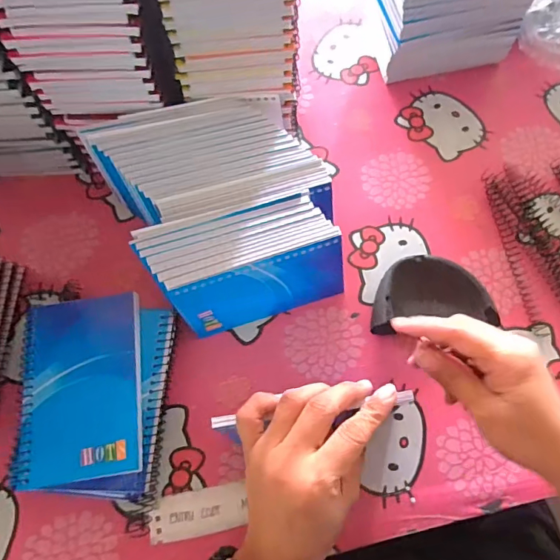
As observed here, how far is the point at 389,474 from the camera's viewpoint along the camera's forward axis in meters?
0.339

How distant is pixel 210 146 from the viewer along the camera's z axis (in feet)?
1.192

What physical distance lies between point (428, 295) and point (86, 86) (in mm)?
319

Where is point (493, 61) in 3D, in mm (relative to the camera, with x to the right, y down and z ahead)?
(228, -231, 454)

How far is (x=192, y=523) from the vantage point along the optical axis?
13.41 inches

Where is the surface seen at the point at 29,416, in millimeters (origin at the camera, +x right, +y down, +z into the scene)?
(-176, 98, 332)

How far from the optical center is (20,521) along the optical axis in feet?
1.145

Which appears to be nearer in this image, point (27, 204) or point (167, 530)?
point (167, 530)

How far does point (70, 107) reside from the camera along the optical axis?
37.5cm

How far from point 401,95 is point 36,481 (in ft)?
1.531

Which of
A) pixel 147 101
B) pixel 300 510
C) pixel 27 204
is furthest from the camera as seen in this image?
pixel 27 204

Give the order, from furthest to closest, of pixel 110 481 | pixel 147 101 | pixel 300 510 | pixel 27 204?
1. pixel 27 204
2. pixel 147 101
3. pixel 110 481
4. pixel 300 510

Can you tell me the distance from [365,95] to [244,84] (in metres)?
0.158

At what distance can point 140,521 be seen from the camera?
338 mm

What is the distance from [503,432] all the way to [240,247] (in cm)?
21.2

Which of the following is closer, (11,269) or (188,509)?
(188,509)

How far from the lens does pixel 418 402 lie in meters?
0.354

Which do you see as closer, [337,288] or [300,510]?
[300,510]

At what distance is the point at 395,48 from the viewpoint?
1.398 feet

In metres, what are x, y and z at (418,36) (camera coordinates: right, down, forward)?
(0.133, -0.231, 0.415)

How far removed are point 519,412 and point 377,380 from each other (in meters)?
0.131

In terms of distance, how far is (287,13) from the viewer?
0.313m

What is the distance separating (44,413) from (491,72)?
52.5 centimetres
